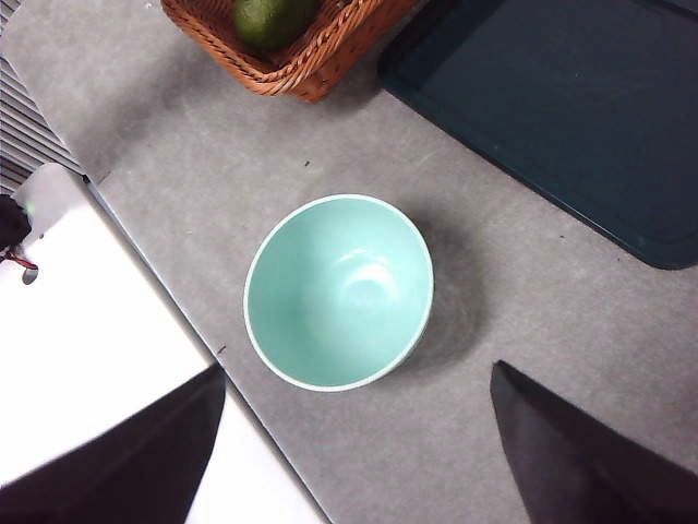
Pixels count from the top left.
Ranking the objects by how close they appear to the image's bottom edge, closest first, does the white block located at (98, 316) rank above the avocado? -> yes
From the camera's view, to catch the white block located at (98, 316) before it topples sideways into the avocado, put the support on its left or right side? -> right
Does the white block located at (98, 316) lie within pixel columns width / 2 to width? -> no
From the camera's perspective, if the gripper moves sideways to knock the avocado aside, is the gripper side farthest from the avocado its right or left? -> right
